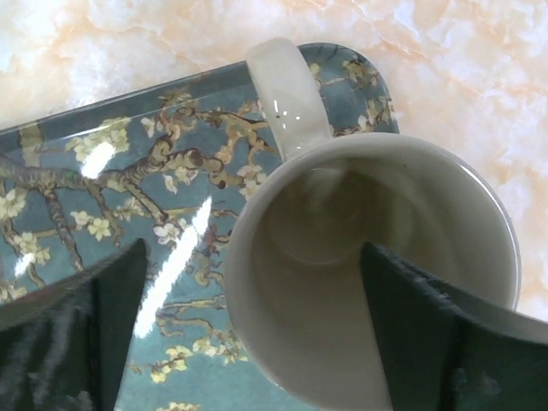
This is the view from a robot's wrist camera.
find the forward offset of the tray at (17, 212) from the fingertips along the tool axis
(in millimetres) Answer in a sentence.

Measured along the approach axis, the fingertips are short of the tray at (17, 212) by 82 mm.

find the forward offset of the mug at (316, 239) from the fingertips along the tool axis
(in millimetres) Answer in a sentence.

Measured along the approach axis, the fingertips are short of the mug at (316, 239) by 63 mm.

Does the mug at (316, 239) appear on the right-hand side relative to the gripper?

yep

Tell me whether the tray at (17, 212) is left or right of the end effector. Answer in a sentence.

The tray at (17, 212) is positioned to the gripper's left.

